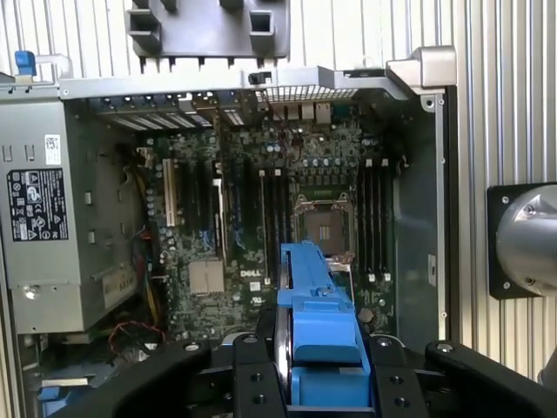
(1) Report the depth value at point x=434, y=316. [centimeters] Don't use digits.
Solution: Thirty-three centimetres
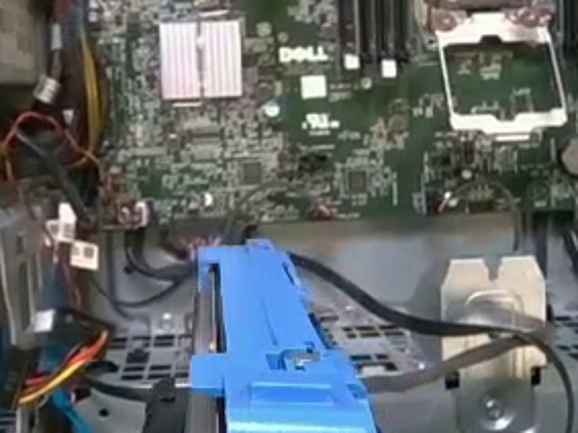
(2) Report the depth value at point x=534, y=131. [centimeters] Don't use digits.
Solution: Forty-seven centimetres
